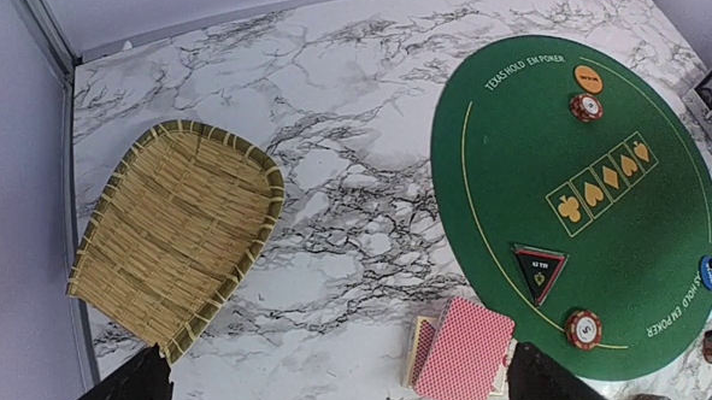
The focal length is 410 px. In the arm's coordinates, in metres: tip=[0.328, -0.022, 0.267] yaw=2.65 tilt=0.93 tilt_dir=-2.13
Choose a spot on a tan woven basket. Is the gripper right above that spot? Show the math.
Tan woven basket: pixel (186, 215)
Spot straight below the gripper: (314, 367)
Gap right in the picture: about -0.124 m
Gap up in the picture: about 0.138 m
Picture right, in the arm's axes = (cos(yaw), sin(yaw)) = (cos(2.65), sin(2.65)) = (-0.882, 0.472)
Picture up, in the arm's axes = (-sin(yaw), cos(yaw)) = (-0.472, -0.882)
Move = gap right * picture right + gap up * picture up = -0.124 * (-0.882, 0.472) + 0.138 * (-0.472, -0.882) = (0.044, -0.180) m
Target = tip + move = (0.328, -0.022) + (0.044, -0.180) = (0.372, -0.202) m
Length of the move = sqrt(0.044^2 + (-0.180)^2) = 0.185 m
Lined up (within 0.02 m)? 0.185 >= 0.02, so no
